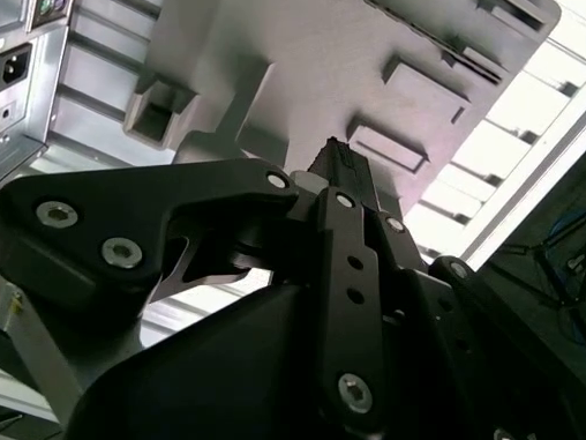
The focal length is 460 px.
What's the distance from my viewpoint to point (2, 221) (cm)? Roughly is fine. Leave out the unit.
7

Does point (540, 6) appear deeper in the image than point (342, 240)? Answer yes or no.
yes

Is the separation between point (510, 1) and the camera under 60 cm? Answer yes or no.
yes

